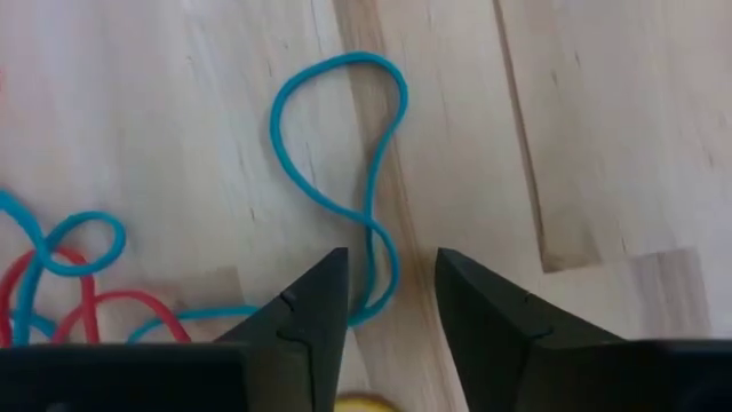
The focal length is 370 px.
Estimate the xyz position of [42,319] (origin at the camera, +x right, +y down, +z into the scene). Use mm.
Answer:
(-86, 31, 99)

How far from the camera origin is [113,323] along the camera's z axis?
0.098 meters

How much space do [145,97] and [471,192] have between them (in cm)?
8.6

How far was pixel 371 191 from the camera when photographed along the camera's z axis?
9.4cm

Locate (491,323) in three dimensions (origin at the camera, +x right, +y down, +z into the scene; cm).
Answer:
(2.5, 2.3, 7.3)

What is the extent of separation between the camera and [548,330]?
63 millimetres

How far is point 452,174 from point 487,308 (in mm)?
34

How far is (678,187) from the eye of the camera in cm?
9.2

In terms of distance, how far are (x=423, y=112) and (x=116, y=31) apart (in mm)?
79

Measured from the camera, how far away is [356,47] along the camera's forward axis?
9.1 centimetres

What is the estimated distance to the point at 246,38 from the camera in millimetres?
91

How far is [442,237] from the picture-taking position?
95 millimetres

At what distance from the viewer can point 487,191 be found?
9.4 cm

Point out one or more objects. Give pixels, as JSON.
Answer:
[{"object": "blue rubber band", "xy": [343, 160]}]
